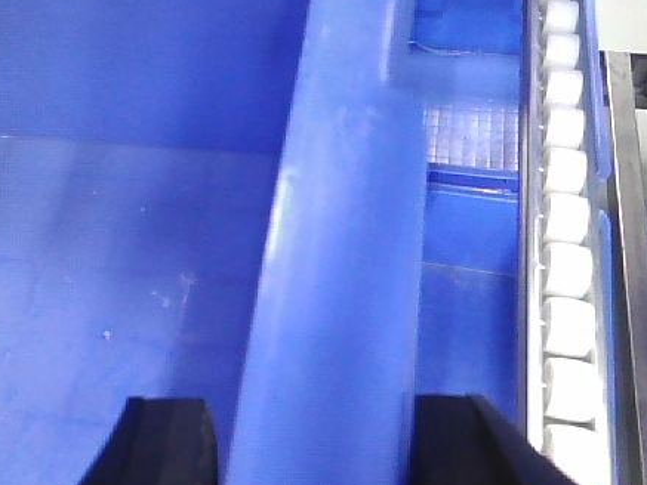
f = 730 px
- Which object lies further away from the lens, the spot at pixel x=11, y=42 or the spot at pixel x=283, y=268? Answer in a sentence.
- Of the spot at pixel x=11, y=42 and the spot at pixel x=283, y=268, the one with the larger depth is the spot at pixel x=11, y=42.
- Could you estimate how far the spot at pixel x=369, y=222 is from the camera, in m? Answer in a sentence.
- In this image, the depth of the spot at pixel x=369, y=222 is roughly 0.111 m.
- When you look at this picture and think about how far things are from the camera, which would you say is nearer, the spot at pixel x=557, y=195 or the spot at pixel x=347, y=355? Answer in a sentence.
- For the spot at pixel x=557, y=195 versus the spot at pixel x=347, y=355, closer to the camera is the spot at pixel x=347, y=355.
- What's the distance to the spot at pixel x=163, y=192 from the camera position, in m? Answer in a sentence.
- The range from the camera to the spot at pixel x=163, y=192 is 0.309 m.
